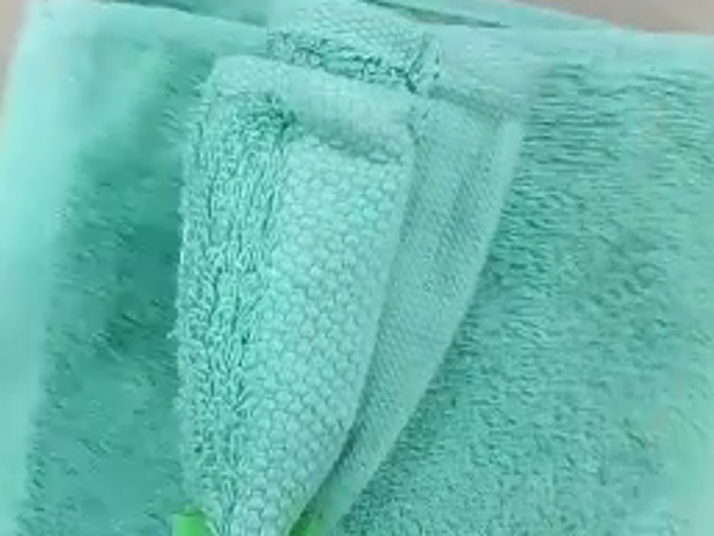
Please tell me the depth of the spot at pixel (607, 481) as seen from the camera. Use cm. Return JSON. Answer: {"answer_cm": 19.8}
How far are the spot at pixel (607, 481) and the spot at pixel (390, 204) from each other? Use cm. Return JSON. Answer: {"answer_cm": 9.3}
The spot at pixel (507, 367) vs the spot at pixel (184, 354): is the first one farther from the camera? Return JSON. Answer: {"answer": true}
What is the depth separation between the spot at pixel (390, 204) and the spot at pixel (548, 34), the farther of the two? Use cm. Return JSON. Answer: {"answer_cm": 7.2}
